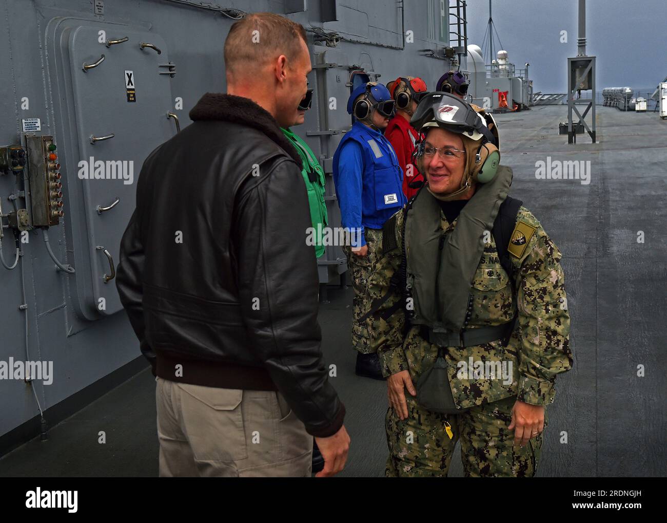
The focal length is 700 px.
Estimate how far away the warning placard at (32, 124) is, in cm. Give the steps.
Opposite edges: (22, 125), (40, 125)
Actual size ≈ 11.6 cm
Apparent size = 40 - 22 = 18 px
Distance from the camera = focal length * actual size / apparent size = 700 * 11.6 / 18 = 451.1 cm
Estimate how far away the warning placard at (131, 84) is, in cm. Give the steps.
Opposite edges: (128, 70), (131, 102)
Actual size ≈ 22.6 cm
Apparent size = sqrt((131 - 128)^2 + (102 - 70)^2) = 32 px
Distance from the camera = focal length * actual size / apparent size = 700 * 22.6 / 32 = 494.4 cm
